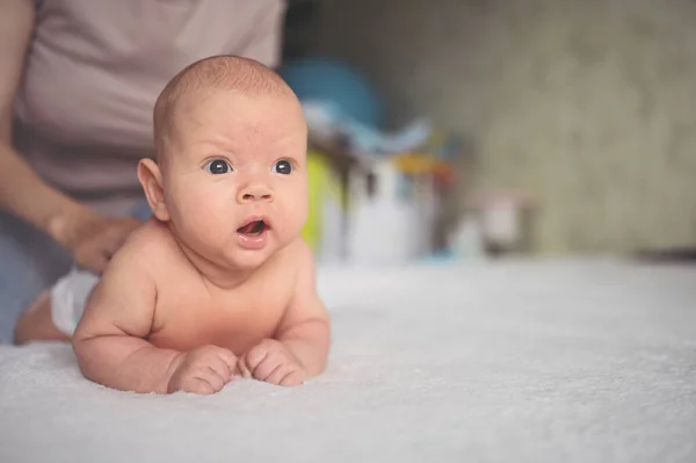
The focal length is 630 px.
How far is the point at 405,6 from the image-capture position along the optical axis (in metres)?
3.50

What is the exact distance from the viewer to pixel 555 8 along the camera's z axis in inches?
125

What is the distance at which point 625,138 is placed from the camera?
3.05 m

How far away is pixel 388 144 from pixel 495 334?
205 cm

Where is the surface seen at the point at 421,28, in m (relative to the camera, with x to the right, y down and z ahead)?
(0.41, -1.12, 3.48)

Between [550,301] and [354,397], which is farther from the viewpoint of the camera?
[550,301]

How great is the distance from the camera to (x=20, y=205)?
2.60 ft

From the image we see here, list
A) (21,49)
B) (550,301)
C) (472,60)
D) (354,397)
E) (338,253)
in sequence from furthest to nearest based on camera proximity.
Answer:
(472,60), (338,253), (550,301), (21,49), (354,397)

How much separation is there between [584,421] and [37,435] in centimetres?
39

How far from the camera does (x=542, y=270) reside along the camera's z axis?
208 centimetres

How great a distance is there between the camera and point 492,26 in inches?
131

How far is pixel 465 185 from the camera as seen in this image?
10.9ft

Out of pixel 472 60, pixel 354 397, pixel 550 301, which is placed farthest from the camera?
pixel 472 60

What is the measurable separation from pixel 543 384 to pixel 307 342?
0.77 ft

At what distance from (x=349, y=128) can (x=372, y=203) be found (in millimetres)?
366

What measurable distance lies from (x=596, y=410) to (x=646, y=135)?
2.85m

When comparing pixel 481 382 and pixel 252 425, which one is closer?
pixel 252 425

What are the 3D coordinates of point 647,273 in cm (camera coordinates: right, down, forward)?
(92, 13, 195)

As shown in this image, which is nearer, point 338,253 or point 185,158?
point 185,158

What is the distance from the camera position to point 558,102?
10.5 ft

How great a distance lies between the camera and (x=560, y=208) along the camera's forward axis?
10.4 feet

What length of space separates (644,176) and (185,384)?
2.94m

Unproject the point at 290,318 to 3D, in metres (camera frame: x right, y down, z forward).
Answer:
(-0.06, 0.10, 0.69)
